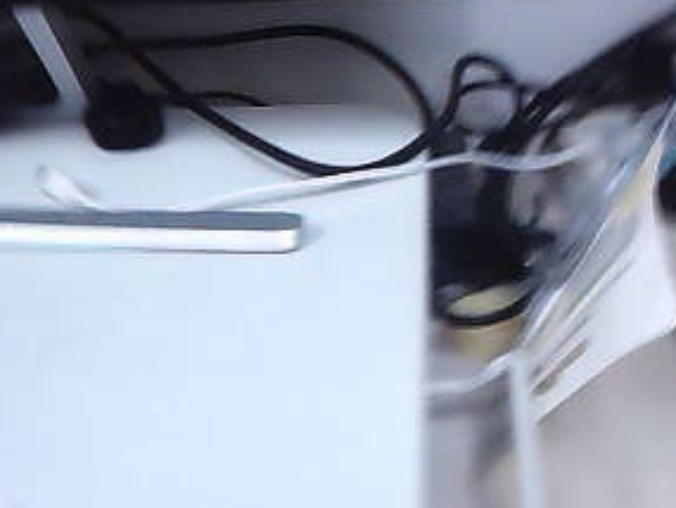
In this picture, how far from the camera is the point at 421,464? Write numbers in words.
Thirty centimetres

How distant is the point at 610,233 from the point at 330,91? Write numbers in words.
Twenty-five centimetres

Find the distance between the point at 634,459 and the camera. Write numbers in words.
Thirty-eight centimetres

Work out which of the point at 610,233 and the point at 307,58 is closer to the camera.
The point at 610,233

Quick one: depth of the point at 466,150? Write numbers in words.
Fifty-two centimetres

